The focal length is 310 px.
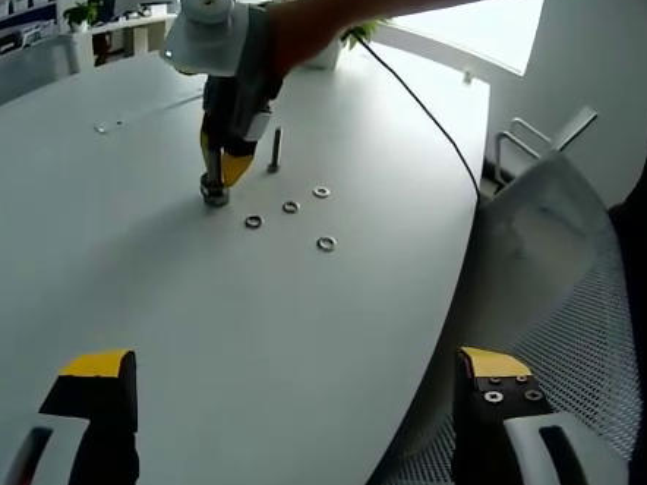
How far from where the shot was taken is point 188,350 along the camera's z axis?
210 millimetres

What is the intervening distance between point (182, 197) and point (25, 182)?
0.901 feet

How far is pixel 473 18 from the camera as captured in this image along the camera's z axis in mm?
1744

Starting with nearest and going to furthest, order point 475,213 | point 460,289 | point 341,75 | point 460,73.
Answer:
1. point 460,289
2. point 475,213
3. point 341,75
4. point 460,73

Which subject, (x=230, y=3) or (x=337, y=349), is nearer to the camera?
(x=230, y=3)

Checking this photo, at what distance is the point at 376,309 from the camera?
27.3 cm

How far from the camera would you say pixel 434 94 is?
919 millimetres

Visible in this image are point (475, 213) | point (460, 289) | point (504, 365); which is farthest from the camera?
point (475, 213)

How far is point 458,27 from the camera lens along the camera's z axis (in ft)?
6.085

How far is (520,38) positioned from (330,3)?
2.482 metres

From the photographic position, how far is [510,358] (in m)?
0.095

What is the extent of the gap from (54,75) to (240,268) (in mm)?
1056

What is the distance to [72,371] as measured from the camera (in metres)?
0.071

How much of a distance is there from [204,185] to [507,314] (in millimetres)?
348

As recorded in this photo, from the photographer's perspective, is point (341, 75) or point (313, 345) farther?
point (341, 75)

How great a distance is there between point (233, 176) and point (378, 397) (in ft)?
0.803

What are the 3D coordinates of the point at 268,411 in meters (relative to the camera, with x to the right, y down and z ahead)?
(-0.035, 0.119, 0.192)

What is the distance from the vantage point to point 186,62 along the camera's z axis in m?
0.189

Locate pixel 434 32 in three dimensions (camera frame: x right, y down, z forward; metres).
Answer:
(0.963, -1.666, 1.989)

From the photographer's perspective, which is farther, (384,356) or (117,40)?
(117,40)

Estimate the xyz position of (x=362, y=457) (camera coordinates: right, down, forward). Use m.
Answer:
(0.032, 0.150, 0.178)

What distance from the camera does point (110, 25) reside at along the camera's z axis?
2003 mm
